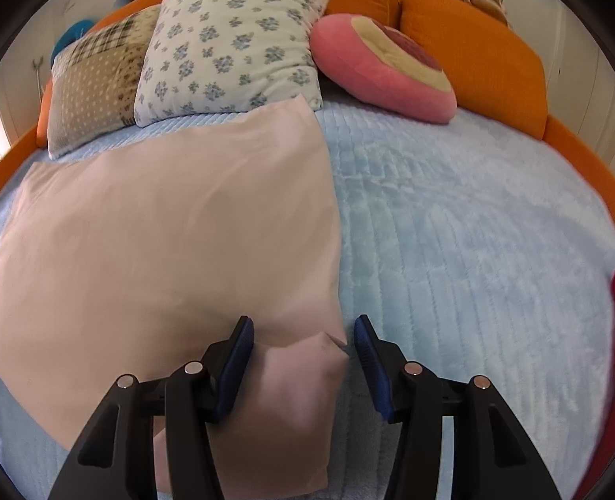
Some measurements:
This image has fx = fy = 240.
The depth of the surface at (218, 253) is 13.2 cm.
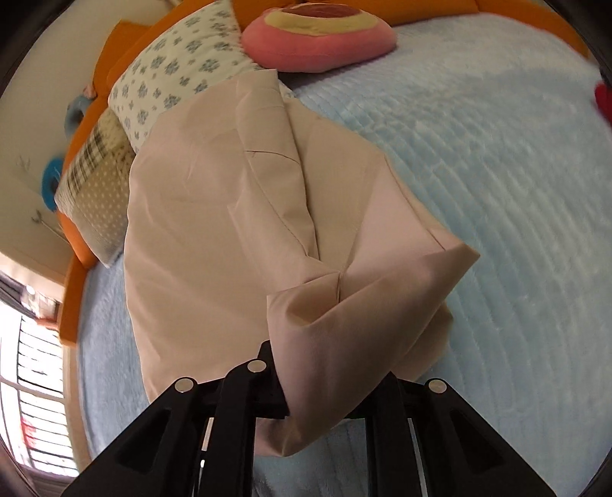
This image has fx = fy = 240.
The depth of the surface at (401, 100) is 24.6 cm.
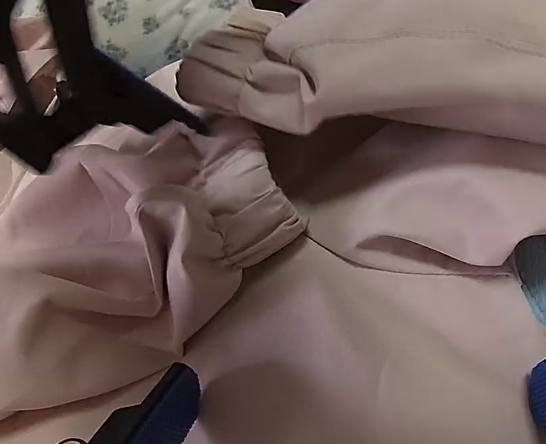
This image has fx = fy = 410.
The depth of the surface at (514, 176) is 11.2 cm.
